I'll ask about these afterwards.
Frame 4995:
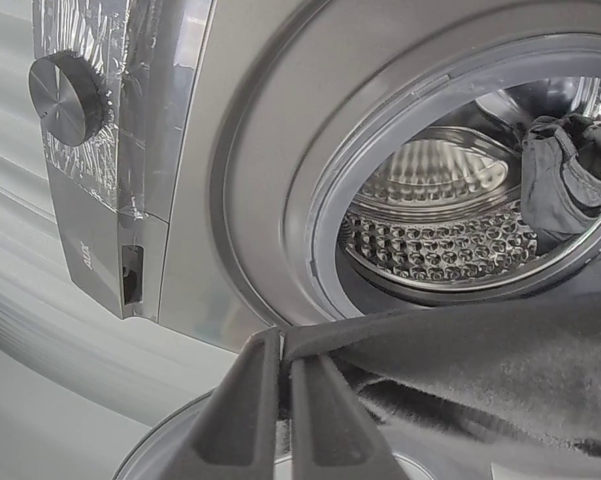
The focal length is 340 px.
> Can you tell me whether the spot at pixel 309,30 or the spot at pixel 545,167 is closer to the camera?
Going with the spot at pixel 309,30.
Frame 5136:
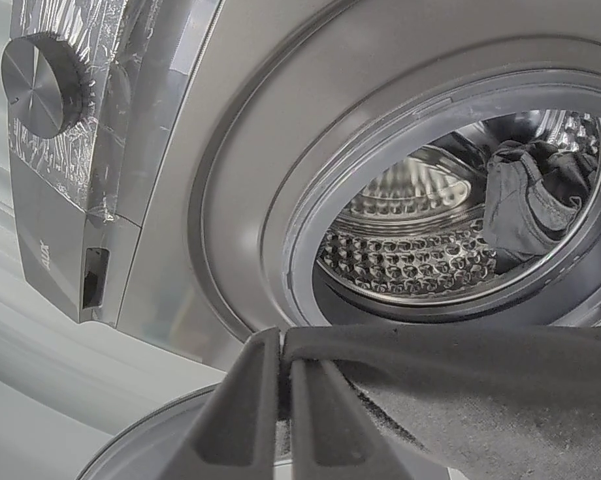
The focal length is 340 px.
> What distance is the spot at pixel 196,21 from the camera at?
It's 12 cm away.
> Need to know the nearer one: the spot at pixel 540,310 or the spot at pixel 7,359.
The closer one is the spot at pixel 540,310.
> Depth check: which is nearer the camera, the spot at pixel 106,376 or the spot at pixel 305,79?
Going with the spot at pixel 305,79.
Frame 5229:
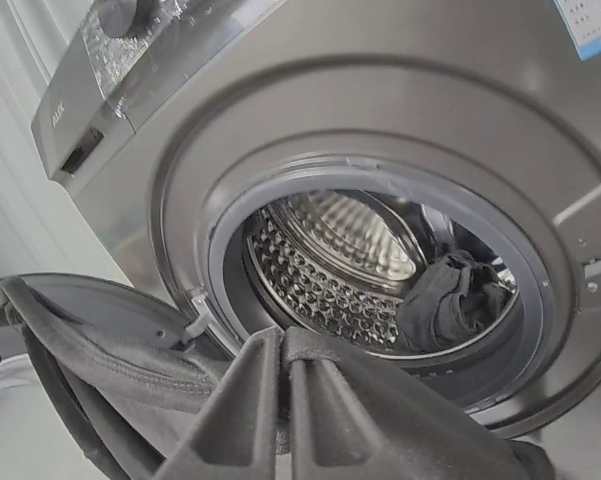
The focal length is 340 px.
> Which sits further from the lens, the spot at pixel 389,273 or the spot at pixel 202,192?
Looks like the spot at pixel 389,273.
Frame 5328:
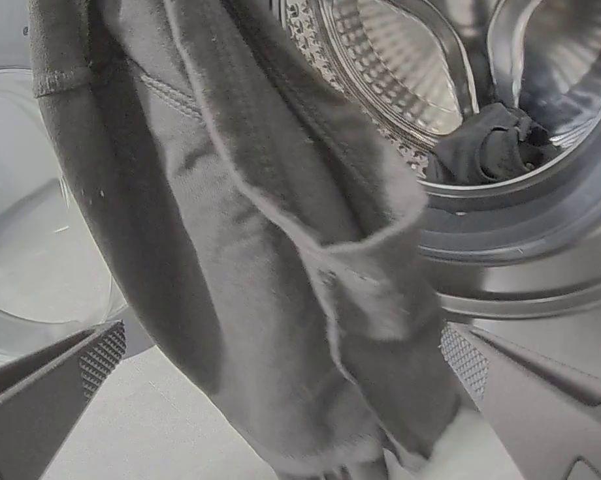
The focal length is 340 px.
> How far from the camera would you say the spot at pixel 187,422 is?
It's 59 cm away.
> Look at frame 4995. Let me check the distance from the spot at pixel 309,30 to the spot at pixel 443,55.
Close to 7 cm.
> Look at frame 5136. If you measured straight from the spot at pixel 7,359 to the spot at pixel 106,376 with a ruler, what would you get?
Close to 115 cm.
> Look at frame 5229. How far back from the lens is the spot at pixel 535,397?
Around 29 cm.
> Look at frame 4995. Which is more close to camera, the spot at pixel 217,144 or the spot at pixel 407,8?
The spot at pixel 407,8 is nearer.
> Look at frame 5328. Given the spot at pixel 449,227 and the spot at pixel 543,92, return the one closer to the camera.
The nearer one is the spot at pixel 449,227.
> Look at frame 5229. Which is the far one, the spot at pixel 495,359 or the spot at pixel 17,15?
The spot at pixel 17,15 is farther.
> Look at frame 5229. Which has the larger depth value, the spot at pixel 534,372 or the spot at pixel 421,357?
the spot at pixel 421,357
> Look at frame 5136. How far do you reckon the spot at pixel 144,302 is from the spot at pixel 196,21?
About 26 cm apart.
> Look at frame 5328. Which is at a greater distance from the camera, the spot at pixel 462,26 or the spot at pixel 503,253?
The spot at pixel 462,26 is further away.
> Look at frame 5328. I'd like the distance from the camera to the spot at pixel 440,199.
Depth: 32 cm.
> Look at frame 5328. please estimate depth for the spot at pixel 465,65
Roughly 40 cm.
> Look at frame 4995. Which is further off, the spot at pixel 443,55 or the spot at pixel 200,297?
My answer is the spot at pixel 200,297.
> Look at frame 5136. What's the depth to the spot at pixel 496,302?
It's about 38 cm away.
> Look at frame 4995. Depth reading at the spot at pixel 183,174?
About 21 cm from the camera.
